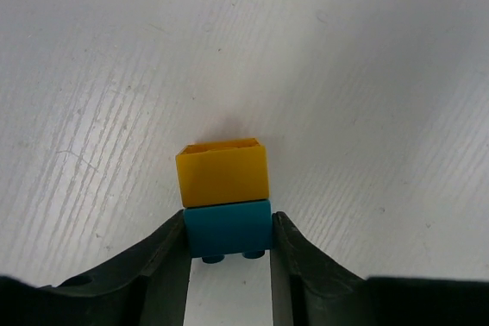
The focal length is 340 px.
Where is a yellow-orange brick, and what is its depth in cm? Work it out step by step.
Location: (222, 172)
Edges: (178, 177), (267, 167)
Size in pixels = √((267 - 178)² + (177 - 167)²) = 90 px
Real size ≈ 3.1 cm
Distance = focal length · real size / size in pixels = 340 · 3.1 / 90 = 11.7 cm
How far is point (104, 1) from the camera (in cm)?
13.9
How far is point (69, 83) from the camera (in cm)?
14.5
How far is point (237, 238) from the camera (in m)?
0.125
